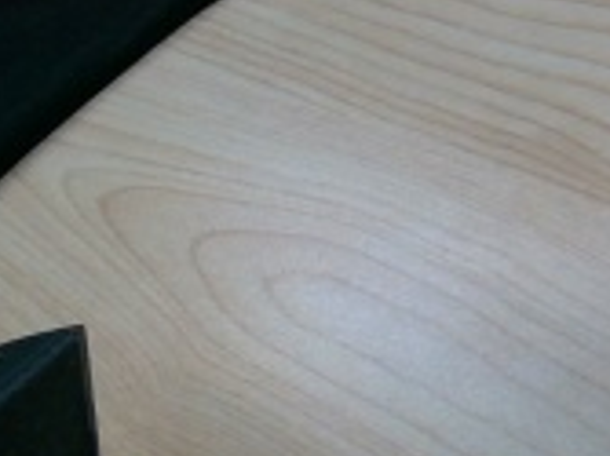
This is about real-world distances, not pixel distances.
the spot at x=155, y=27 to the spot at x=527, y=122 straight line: 4.3 in.
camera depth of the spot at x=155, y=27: 8.9 in.
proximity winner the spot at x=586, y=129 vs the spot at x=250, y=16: The spot at x=586, y=129.
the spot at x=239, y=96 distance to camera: 7.8 in.
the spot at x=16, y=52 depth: 9.3 in.
